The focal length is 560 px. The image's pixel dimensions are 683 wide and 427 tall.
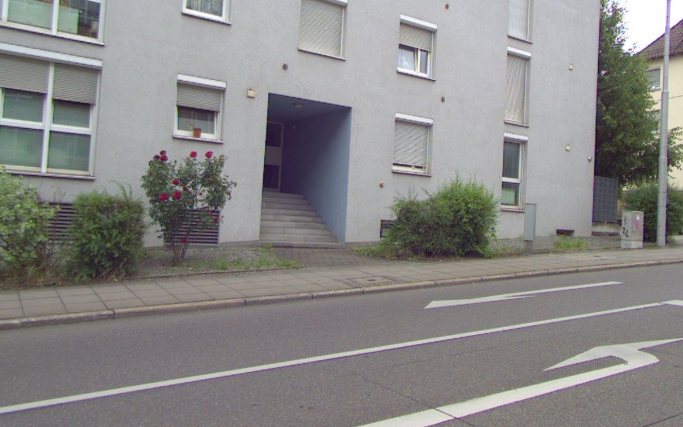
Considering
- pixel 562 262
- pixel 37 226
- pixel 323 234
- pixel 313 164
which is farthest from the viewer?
pixel 313 164

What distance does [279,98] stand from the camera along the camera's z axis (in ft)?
48.4

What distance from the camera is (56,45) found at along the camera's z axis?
1090 cm

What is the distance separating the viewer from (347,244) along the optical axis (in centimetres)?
1489

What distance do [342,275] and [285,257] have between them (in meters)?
2.04

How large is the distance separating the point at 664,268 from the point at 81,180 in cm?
1265

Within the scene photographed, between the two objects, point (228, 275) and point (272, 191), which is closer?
point (228, 275)

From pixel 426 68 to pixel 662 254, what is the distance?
7945 millimetres

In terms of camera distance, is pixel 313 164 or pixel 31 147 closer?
pixel 31 147

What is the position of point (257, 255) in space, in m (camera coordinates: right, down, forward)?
(-1.78, 0.83, 11.71)

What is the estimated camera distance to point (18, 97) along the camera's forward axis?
428 inches

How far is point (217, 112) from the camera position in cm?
1301

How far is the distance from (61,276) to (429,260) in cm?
739

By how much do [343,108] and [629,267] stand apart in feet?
25.5

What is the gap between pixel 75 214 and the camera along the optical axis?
901 cm

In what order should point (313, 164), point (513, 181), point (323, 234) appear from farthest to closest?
point (513, 181), point (313, 164), point (323, 234)

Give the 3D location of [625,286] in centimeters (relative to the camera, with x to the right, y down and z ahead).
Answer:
(478, 118, 970)

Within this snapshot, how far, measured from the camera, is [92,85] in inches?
451

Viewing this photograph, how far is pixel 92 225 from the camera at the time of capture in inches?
358

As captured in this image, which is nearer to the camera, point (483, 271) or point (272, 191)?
point (483, 271)

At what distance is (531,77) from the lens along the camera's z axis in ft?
62.0

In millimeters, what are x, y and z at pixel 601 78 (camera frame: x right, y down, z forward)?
(10074, -5074, 21820)

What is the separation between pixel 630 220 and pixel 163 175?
539 inches
